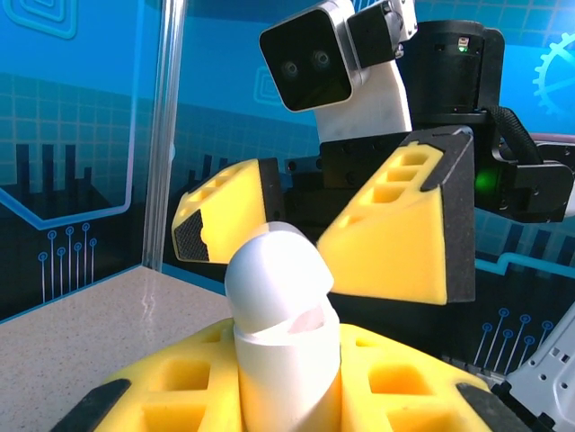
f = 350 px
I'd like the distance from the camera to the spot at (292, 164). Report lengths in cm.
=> Depth: 21.0 cm.
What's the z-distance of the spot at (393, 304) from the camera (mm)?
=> 732 mm from the camera.
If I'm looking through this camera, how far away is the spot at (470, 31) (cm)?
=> 19.9 cm, roughly.
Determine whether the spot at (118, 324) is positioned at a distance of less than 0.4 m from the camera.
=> no
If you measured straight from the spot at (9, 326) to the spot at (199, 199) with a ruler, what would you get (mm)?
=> Around 623 mm.
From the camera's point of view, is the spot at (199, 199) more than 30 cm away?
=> no
